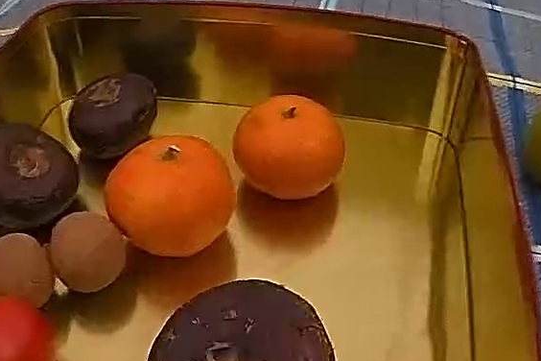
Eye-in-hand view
1. Suppose a half-photo thumbnail must exclude the brown fruit at x=89, y=252. Which half, left or right, should it show?
right
2. If each half of the frame held a separate inventory, which half's inventory, right or left, would be missing the brown fruit at x=89, y=252?
right
